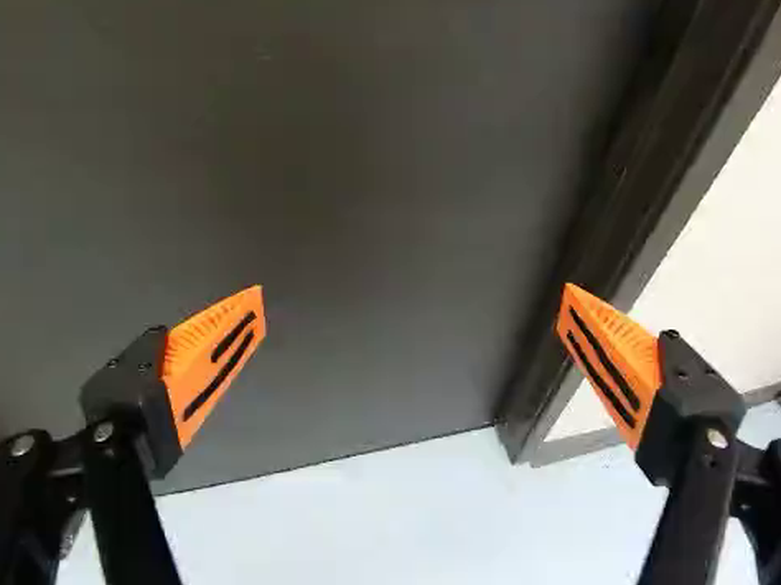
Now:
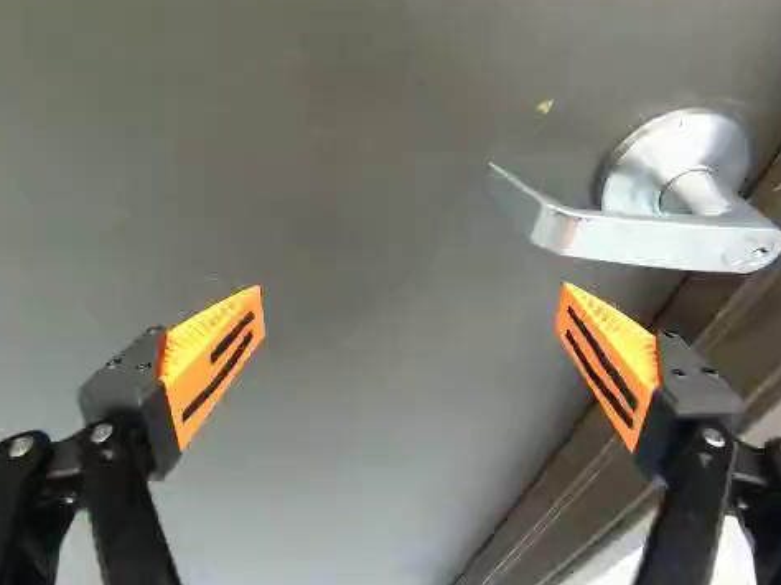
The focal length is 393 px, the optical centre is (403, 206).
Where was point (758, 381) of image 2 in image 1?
[737, 40]
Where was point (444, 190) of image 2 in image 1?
out of view
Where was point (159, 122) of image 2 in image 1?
out of view
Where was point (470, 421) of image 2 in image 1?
[501, 191]
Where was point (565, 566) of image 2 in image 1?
hidden
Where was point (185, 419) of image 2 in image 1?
on the gripper
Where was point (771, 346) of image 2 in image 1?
[744, 4]
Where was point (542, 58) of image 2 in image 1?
out of view
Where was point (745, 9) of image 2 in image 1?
out of view
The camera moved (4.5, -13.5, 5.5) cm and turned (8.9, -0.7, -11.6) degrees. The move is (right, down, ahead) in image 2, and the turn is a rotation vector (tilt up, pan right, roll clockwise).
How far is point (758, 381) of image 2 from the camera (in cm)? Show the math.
Match in image 1: (737, 40)
Lens distortion: too large to triangulate
Depth ~ 24.0 cm
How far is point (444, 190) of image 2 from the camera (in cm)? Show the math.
Match in image 1: out of view, so can't triangulate
Depth ~ 24.0 cm
